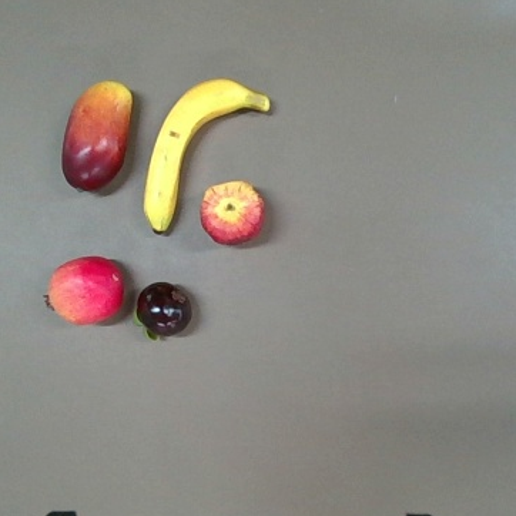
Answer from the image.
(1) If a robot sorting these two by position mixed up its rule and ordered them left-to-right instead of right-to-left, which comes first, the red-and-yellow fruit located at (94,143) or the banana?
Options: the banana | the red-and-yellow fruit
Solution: the red-and-yellow fruit
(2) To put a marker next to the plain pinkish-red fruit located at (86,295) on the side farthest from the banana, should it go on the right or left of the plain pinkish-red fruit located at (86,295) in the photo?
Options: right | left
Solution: left
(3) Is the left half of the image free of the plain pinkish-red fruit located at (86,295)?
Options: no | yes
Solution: no
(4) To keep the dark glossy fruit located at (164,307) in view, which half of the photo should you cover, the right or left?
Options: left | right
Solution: right
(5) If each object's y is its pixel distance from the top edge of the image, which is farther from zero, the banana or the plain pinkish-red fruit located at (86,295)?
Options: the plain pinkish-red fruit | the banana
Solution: the plain pinkish-red fruit
